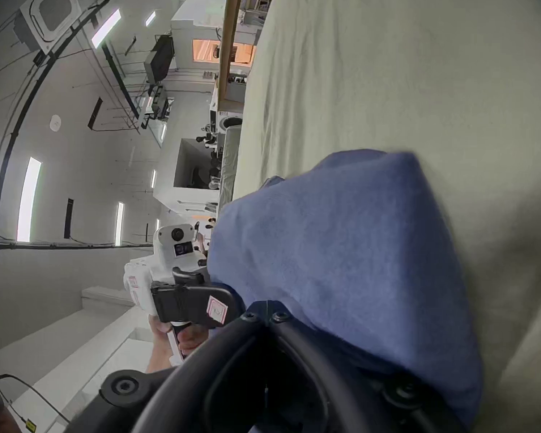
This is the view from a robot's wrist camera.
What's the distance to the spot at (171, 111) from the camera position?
6724 millimetres
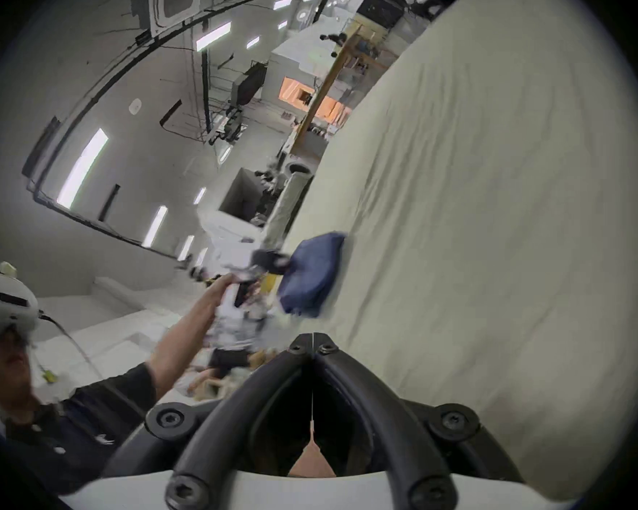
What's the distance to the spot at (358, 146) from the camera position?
629 millimetres
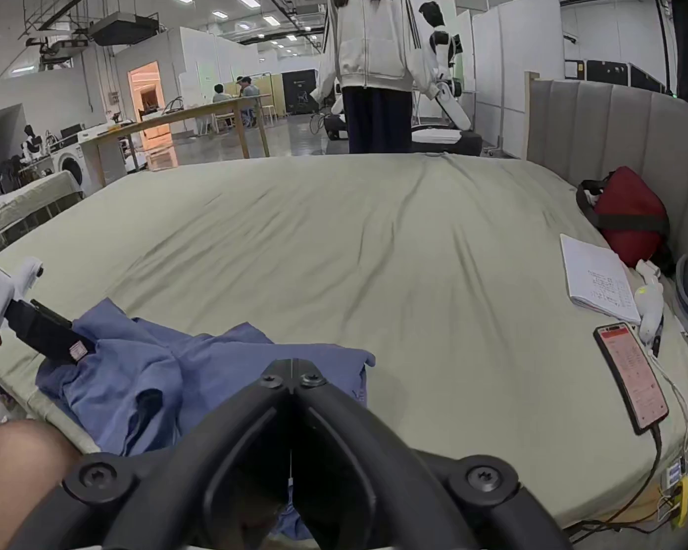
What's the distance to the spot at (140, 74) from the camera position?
4661 millimetres
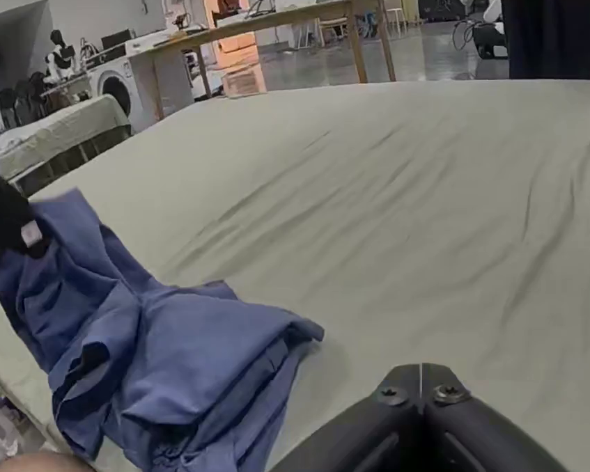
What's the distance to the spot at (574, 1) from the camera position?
870 millimetres
